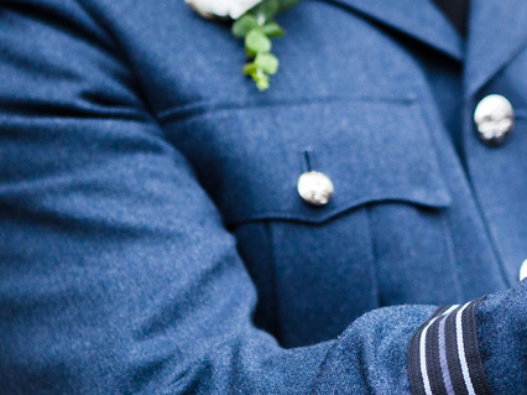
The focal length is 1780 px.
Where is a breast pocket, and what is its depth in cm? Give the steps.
Pixel: (337, 227)
Opposite edges: (196, 115), (443, 291)
Apparent size = √((443 − 196)² + (291 − 115)²) = 303 px
Real size ≈ 15.9 cm
Depth = focal length × real size ÷ apparent size = 1780 × 15.9 ÷ 303 = 93.4 cm
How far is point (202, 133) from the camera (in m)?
0.918
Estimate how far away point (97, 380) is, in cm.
84.5
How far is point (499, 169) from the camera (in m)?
0.992
